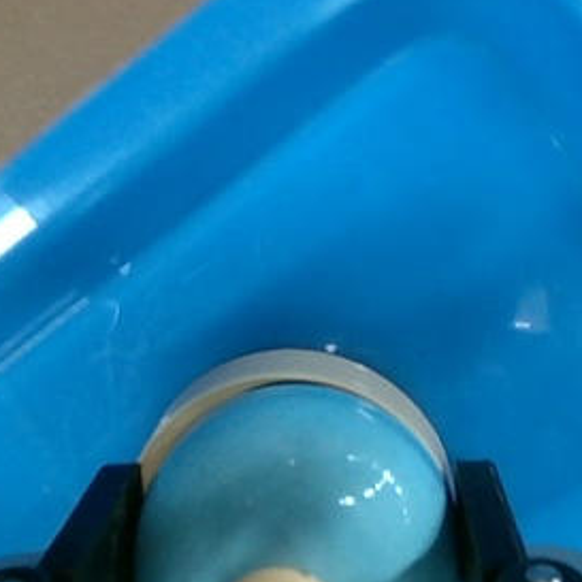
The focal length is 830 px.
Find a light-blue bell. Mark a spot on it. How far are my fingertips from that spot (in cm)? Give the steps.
Where the fingertips would meet: at (296, 497), depth: about 16.4 cm
Light-blue bell: at (293, 519), depth: about 12.8 cm
Forward = object depth - fingertip depth = 12.8 - 16.4 = -3.6 cm
Right of the fingertips: about 0.2 cm
Down from the fingertips: about -1.0 cm
Total distance = sqrt(forward^2 + right^2 + down^2) = sqrt((-3.6)^2 + 0.2^2 + (-1.0)^2) = 3.7 cm
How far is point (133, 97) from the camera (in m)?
0.125
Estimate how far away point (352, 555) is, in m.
0.127
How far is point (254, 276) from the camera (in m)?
0.161
